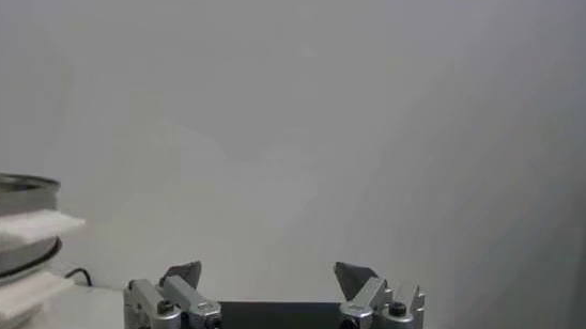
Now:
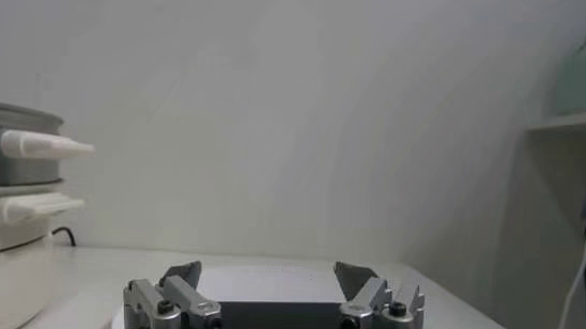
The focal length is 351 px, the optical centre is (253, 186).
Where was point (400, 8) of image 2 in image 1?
[456, 35]
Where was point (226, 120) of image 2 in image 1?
[250, 161]
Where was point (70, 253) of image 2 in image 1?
[85, 297]
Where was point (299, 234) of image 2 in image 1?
[328, 289]
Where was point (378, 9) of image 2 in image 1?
[429, 37]
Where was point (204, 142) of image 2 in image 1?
[227, 185]
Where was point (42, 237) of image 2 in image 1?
[28, 319]
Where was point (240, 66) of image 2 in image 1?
[267, 103]
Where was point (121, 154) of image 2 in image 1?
[140, 194]
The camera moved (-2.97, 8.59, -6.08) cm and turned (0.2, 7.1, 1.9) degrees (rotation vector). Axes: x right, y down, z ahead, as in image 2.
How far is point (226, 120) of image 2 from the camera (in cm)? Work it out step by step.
Match in image 1: (250, 161)
Lens distortion: small
Without the rotation = (250, 161) rotated by (-0.2, -7.1, -1.9) degrees = (205, 163)
Shift in y = 163 - 120 = 43 px
Pixels from centre = 163 - 186 = -23 px
Depth = (focal length · move down - pixels from centre · move ahead) / shift = (351 · 8.59 - (-23) · (-6.08)) / 43 = (3015.09 - 139.84) / 43 = 2875.25 / 43 = 66.9 cm
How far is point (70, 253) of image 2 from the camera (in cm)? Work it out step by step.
Match in image 1: (85, 297)
Lens distortion: small
Without the rotation = (85, 297) rotated by (-0.2, -7.1, -1.9) degrees = (32, 313)
Shift in y = 313 - 253 = 60 px
Pixels from centre = 313 - 186 = 127 px
Depth = (focal length · move down - pixels from centre · move ahead) / shift = (351 · 8.59 - 127 · (-6.08)) / 60 = (3015.09 - (-772.16)) / 60 = 3787.25 / 60 = 63.1 cm
